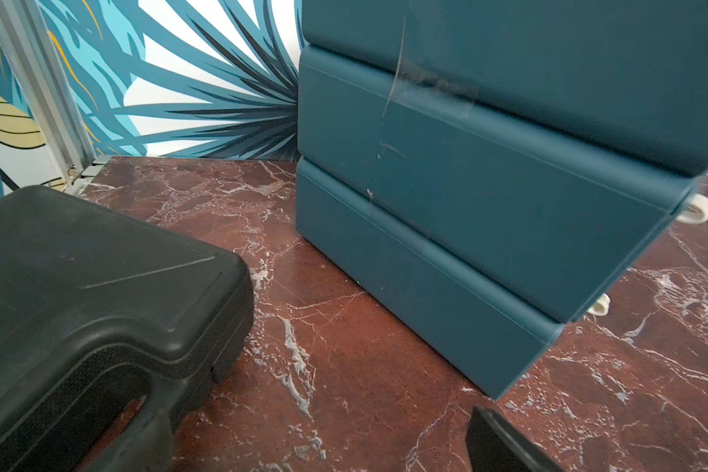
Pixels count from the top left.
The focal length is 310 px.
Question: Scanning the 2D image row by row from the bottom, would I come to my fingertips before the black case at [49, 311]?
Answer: yes

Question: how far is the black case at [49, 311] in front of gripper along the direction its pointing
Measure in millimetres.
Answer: 59 millimetres

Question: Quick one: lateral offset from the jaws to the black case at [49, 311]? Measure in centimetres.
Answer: 12.9 centimetres left

